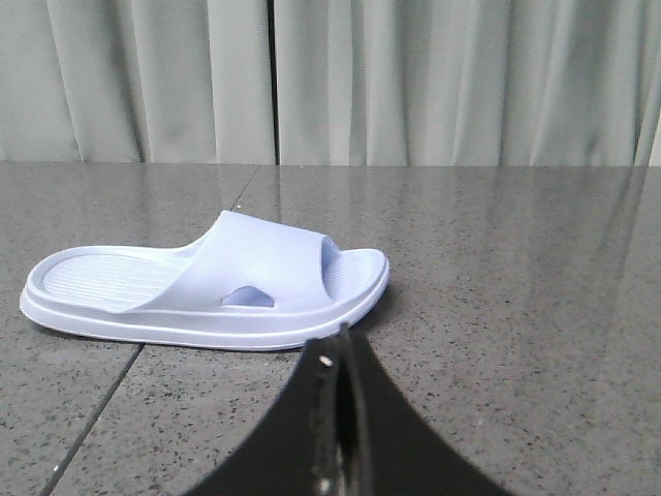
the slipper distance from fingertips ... 19.5 centimeters
